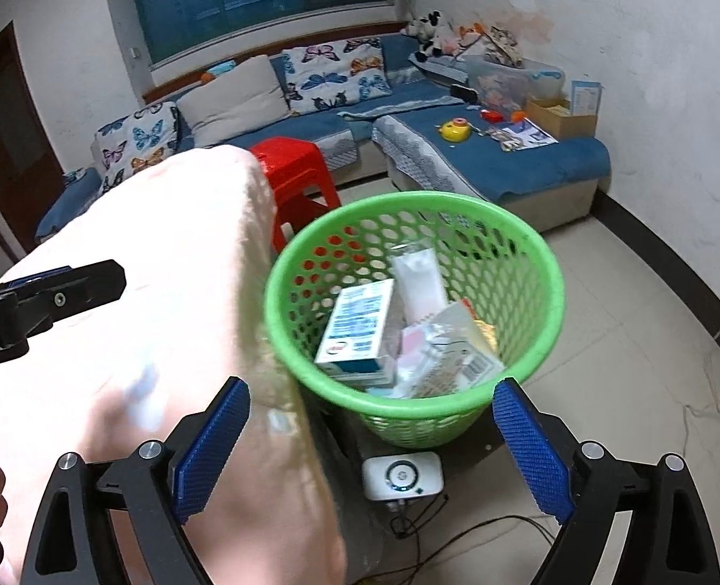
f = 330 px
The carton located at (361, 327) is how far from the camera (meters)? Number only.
0.315
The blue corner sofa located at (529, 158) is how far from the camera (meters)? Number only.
0.945
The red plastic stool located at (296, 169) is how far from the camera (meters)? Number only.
0.881
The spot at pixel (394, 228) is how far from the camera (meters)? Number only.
0.391
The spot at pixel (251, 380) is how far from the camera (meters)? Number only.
0.223
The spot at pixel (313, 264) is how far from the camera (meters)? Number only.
0.356
